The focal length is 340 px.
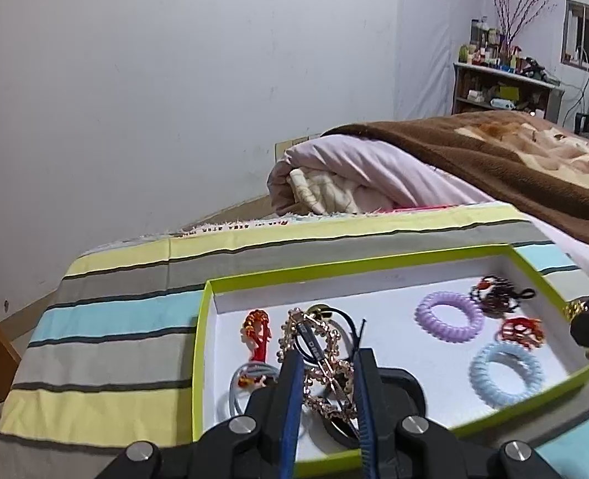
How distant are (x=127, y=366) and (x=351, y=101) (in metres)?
1.575

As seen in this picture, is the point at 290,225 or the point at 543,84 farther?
the point at 543,84

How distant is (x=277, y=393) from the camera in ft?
0.281

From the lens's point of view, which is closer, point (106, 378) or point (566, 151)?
point (106, 378)

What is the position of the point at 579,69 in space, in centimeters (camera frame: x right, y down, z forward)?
(191.0, -126.0, 150.9)

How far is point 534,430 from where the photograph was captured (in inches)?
5.97

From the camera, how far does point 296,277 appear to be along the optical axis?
0.265 meters

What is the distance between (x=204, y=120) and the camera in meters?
1.151

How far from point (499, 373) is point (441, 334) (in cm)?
5.4

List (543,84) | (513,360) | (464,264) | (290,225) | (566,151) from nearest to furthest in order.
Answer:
(513,360)
(464,264)
(290,225)
(566,151)
(543,84)

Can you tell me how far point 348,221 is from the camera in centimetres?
37.9

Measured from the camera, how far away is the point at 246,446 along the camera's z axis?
0.066 m

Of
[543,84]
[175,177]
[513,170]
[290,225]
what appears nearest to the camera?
[290,225]

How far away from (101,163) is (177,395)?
1.019 m

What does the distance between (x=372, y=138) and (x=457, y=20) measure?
6.408 feet

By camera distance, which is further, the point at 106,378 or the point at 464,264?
the point at 464,264

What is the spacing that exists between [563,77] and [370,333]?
2.595m

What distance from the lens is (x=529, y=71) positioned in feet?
5.279

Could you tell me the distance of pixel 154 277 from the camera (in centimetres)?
31.5

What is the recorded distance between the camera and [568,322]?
0.198 m

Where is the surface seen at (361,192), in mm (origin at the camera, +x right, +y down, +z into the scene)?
(120, -85, 601)

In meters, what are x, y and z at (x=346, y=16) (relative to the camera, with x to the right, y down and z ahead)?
(0.205, -1.016, 1.290)

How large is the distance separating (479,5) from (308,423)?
9.431 ft
